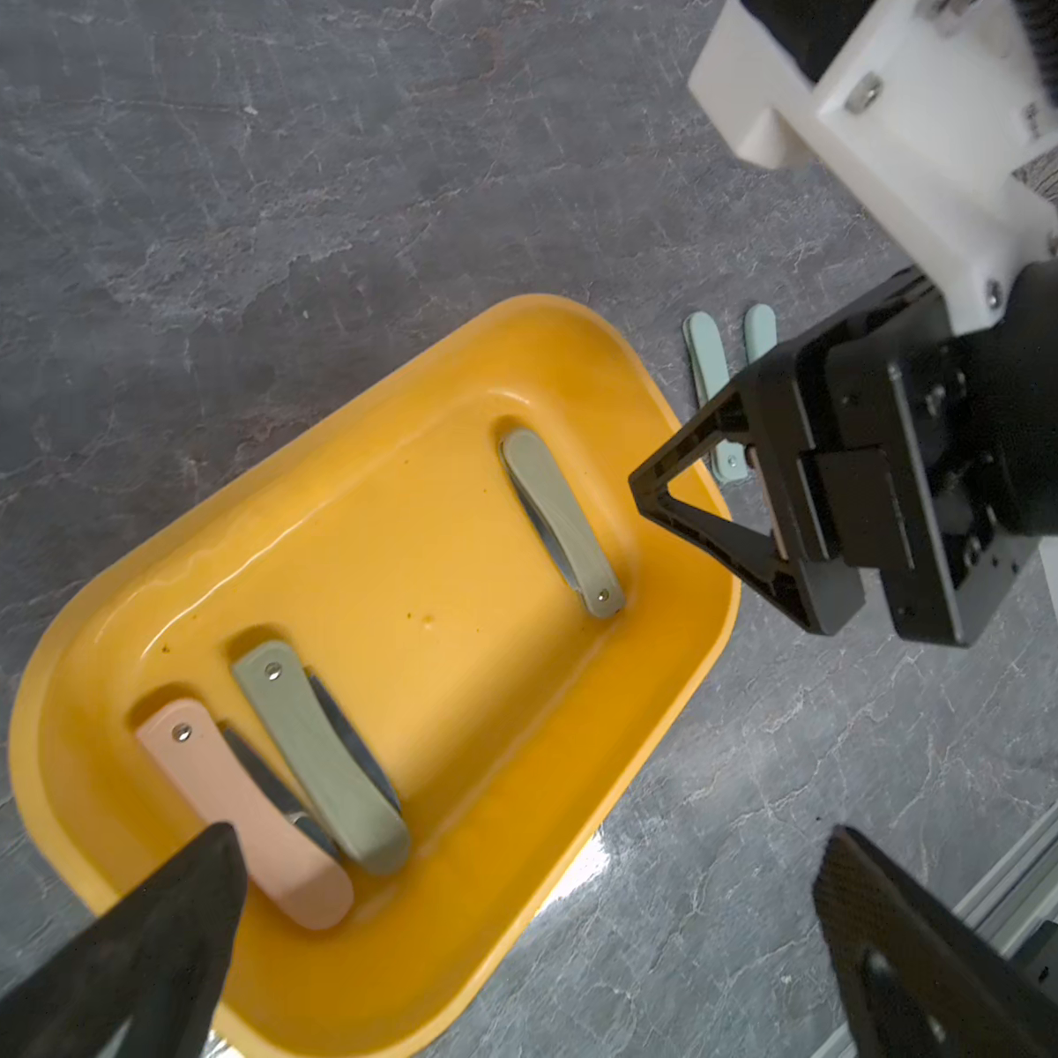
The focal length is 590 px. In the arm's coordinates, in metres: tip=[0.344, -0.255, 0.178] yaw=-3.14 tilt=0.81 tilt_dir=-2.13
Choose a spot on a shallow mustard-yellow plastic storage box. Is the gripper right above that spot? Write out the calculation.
Shallow mustard-yellow plastic storage box: pixel (370, 548)
Going straight down, the gripper lands at: (325, 733)
Offset right in the picture ≈ 0.016 m
Offset up in the picture ≈ 0.069 m
Picture right, in the arm's axes = (cos(yaw), sin(yaw)) = (cos(-3.14), sin(-3.14)) = (-1.000, -0.002)
Picture up, in the arm's axes = (-sin(yaw), cos(yaw)) = (0.002, -1.000)
Move = offset right × picture right + offset up × picture up = 0.016 × (-1.000, -0.002) + 0.069 × (0.002, -1.000) = (-0.016, -0.069) m
Target = tip + move = (0.344, -0.255) + (-0.016, -0.069) = (0.328, -0.324) m
Length of the move = √((-0.016)² + (-0.069)²) = 0.071 m
Lined up (within 0.02 m)? 0.071 ≥ 0.02, so no
